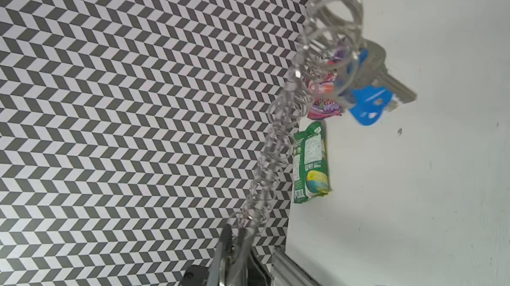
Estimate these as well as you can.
viewer distance to the green bag at x=309, y=149: 64.9cm
the green bag at x=309, y=149 estimated length: 15.6cm
